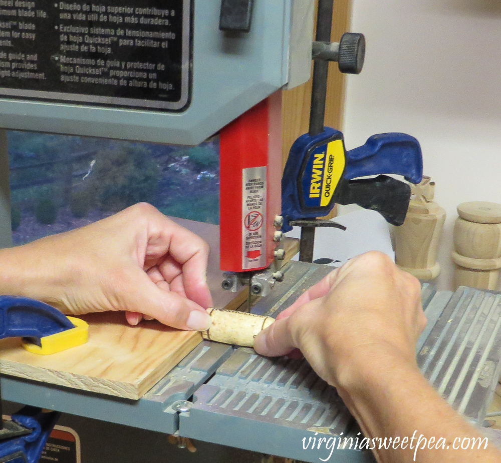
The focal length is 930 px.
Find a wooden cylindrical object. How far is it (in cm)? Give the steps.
Position in the image: (420, 233)
Opposite edges: (416, 276), (427, 177)
Size in pixels = sqrt((427 - 416)^2 + (276 - 177)^2) = 100 px
True size: about 11.4 cm
Depth = focal length * true size / size in pixels = 930 * 11.4 / 100 = 106.0 cm
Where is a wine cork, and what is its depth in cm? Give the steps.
Position in the image: (235, 327)
Opposite edges: (202, 332), (274, 320)
Size in pixels = sqrt((274 - 202)^2 + (332 - 320)^2) = 73 px
True size: about 4.6 cm
Depth = focal length * true size / size in pixels = 930 * 4.6 / 73 = 58.6 cm
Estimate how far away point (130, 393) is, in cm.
51.0
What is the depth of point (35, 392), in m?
0.534
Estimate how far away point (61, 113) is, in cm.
55.8
